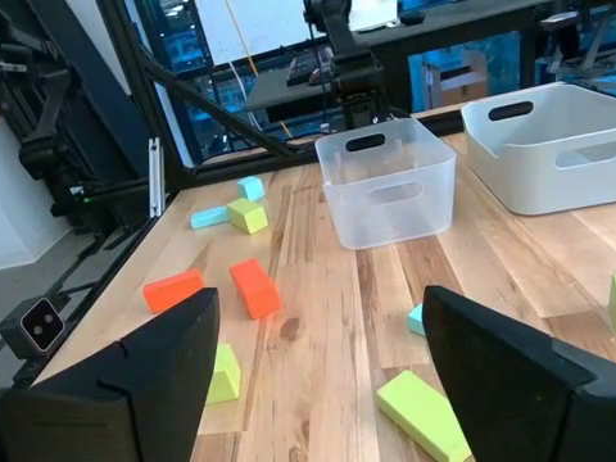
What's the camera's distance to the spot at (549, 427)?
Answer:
6.6cm
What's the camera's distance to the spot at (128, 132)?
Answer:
238.8cm
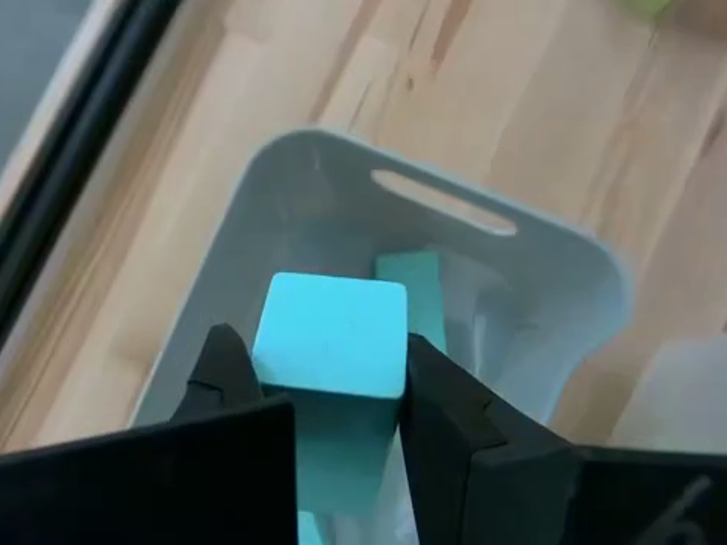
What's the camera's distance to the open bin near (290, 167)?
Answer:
18.9cm
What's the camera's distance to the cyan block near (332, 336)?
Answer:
9.5cm
